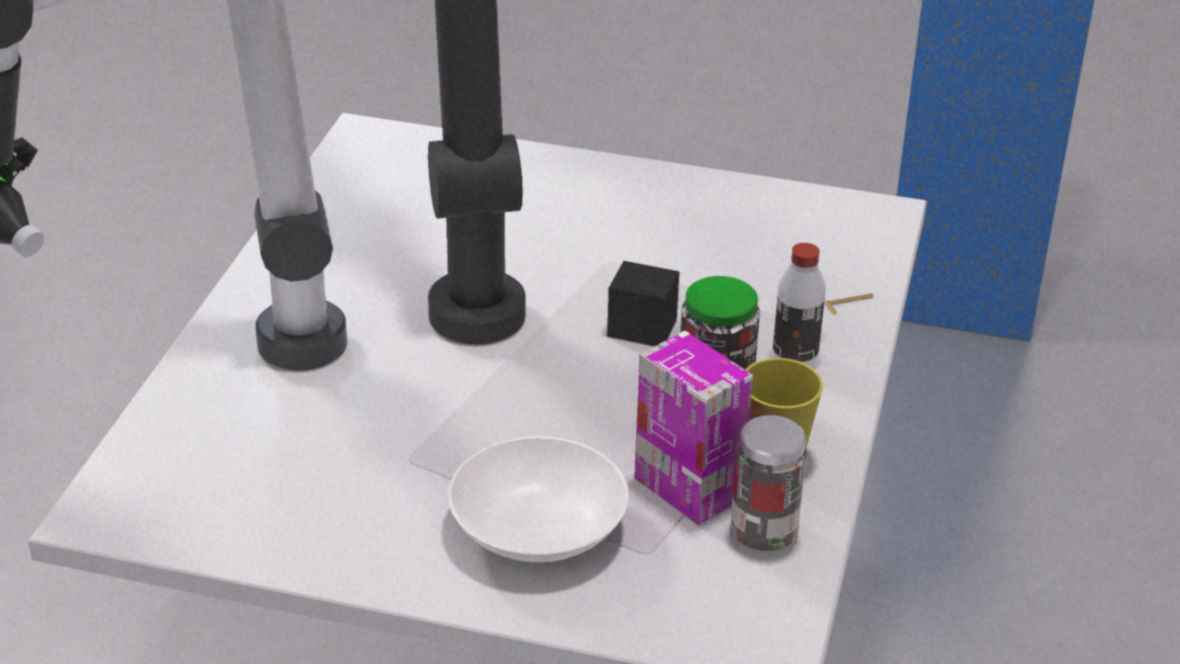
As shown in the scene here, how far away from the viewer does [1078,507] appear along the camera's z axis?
3143mm

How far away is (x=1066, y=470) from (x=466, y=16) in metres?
1.603

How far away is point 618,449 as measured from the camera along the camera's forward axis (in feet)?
6.710

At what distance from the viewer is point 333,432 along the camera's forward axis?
6.763ft

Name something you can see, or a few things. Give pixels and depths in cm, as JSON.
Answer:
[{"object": "box", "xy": [643, 303], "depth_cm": 216.4}]

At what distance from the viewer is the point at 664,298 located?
2.151 meters

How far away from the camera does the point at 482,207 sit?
6.893 ft

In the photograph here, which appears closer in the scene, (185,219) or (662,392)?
(662,392)

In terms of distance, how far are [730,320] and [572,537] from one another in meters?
0.282

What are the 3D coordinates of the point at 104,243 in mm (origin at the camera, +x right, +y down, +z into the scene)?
(-918, -166, 3704)

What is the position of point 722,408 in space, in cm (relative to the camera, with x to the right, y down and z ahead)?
(12.7, 7.3, 188.2)

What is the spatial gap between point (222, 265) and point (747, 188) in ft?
4.847

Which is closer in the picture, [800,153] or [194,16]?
[800,153]

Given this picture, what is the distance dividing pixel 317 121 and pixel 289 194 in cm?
209.6

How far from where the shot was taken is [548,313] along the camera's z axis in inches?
88.34

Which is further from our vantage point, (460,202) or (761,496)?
(460,202)

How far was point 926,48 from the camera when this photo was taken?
10.598 feet

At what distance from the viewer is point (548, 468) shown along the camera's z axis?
1988 millimetres
